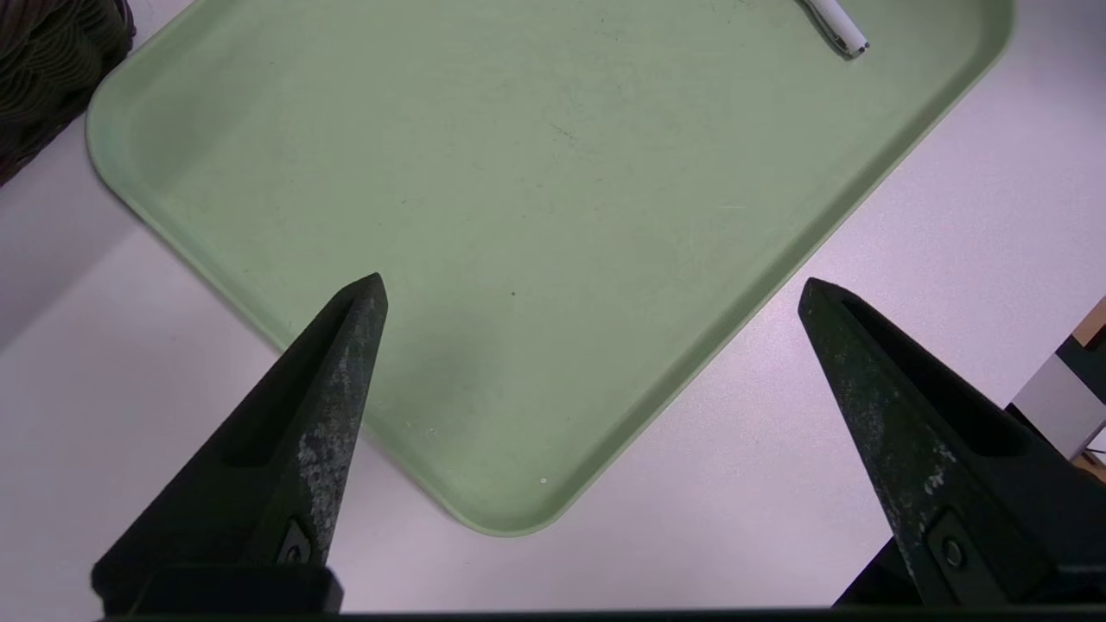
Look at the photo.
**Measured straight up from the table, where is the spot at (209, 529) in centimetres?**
Approx. 19.3 centimeters.

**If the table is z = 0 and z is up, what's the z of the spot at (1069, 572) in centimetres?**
Approx. 20.8 centimeters.

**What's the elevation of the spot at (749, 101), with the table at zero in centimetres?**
Approx. 0.0 centimeters.

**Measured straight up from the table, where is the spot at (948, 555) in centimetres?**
Approx. 19.2 centimeters.

